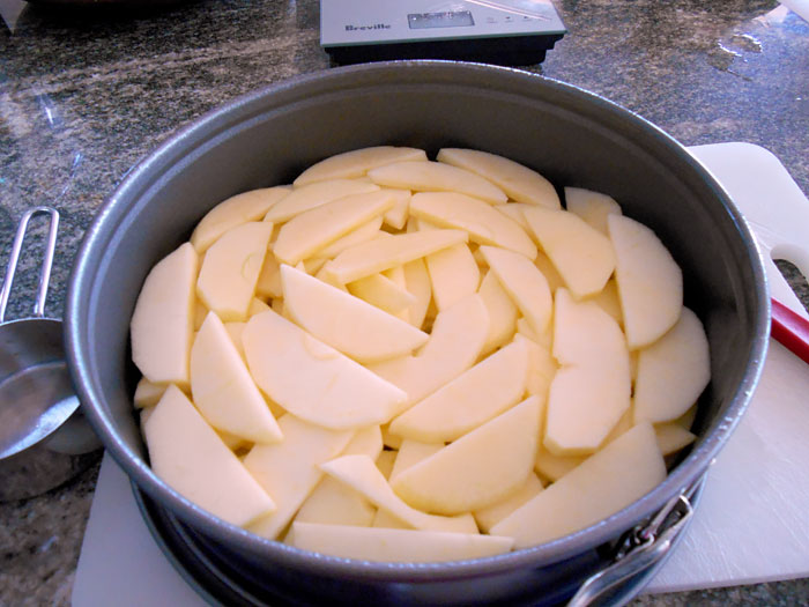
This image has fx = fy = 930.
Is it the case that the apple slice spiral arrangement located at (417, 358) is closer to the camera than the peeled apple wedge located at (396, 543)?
No.
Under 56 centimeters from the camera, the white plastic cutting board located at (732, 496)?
Yes.
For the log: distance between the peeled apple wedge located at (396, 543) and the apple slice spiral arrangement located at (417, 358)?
82 millimeters.
